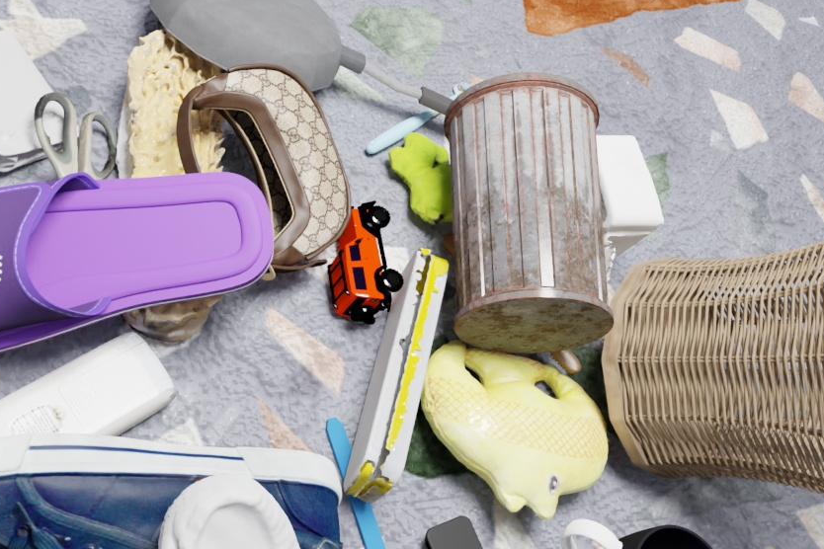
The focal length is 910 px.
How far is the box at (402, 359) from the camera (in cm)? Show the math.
Edge pixels: (433, 252), (367, 502)
Physical span across the line of sight ~ 19.8 cm
Span in pixels = sqrt((433 - 367)**2 + (502 - 252)**2) = 259 px
Depth = focal length * physical span / span in pixels = 910 * 19.8 / 259 = 69.6 cm
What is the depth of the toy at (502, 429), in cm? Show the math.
Edge pixels: (442, 345), (586, 488)
Physical span across the line of sight ~ 16.2 cm
Span in pixels = sqrt((586 - 442)**2 + (488 - 345)**2) = 203 px
Depth = focal length * physical span / span in pixels = 910 * 16.2 / 203 = 72.6 cm
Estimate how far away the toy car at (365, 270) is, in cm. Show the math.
Edge pixels: (362, 203), (371, 324)
Physical span across the line of sight ~ 10.0 cm
Span in pixels = sqrt((371 - 362)**2 + (324 - 203)**2) = 121 px
Depth = focal length * physical span / span in pixels = 910 * 10.0 / 121 = 75.2 cm
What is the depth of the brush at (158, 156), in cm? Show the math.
Edge pixels: (170, 36), (170, 343)
Physical span across the line of sight ~ 24.2 cm
Span in pixels = 343 - 36 = 307 px
Depth = focal length * physical span / span in pixels = 910 * 24.2 / 307 = 71.7 cm
